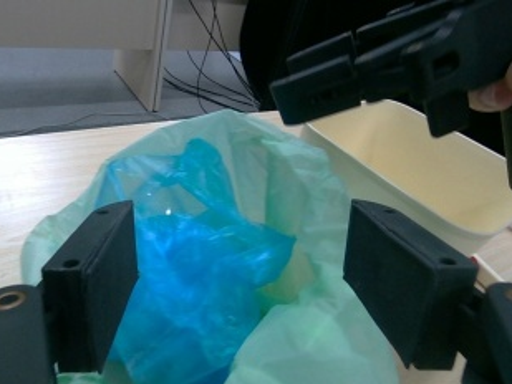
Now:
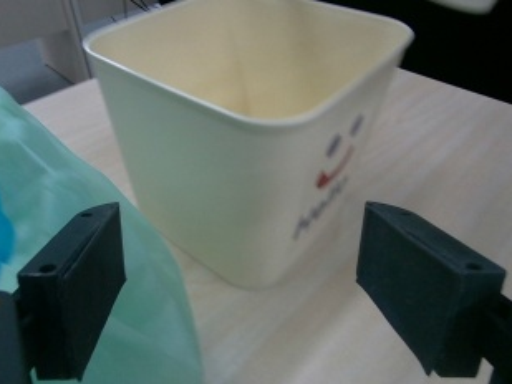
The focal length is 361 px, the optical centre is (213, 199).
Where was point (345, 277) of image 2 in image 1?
hidden
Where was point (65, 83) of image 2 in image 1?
[129, 94]
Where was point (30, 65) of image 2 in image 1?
[101, 67]
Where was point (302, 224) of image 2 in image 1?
hidden
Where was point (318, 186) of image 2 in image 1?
hidden
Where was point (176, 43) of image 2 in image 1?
[344, 130]
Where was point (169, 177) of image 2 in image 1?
hidden
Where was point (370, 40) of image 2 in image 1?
[503, 179]
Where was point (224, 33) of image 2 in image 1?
[374, 131]
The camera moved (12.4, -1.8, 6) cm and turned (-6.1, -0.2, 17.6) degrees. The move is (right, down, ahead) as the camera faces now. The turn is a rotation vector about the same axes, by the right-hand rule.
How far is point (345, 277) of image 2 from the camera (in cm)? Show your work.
Match in image 1: hidden, so can't triangulate
Depth ≈ 26.2 cm
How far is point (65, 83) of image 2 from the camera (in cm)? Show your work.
Match in image 1: (129, 94)
Lens distortion: small
Without the rotation = (129, 94) rotated by (6.1, 0.2, -17.6) degrees = (93, 83)
Parallax in x = 93 - 65 = 28 px
Pixels from centre = 93 - 213 = -120 px
Depth = (focal length * move right - pixels from centre * move ahead) / parallax = (361 * 12.4 - (-120) * 6) / 28 = (4476.4 - (-720)) / 28 = 5196.4 / 28 = 185.6 cm
